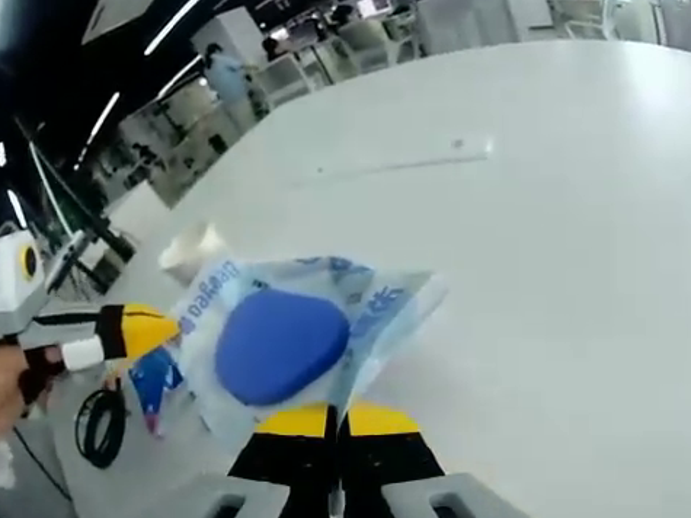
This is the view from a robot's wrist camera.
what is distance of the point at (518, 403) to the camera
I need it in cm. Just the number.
13.5
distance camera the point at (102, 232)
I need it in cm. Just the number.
62.5
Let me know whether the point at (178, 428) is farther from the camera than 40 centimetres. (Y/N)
N
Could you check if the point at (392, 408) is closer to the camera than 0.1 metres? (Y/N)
N
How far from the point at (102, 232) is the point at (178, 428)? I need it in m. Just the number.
0.676
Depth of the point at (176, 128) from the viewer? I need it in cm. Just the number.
407.7
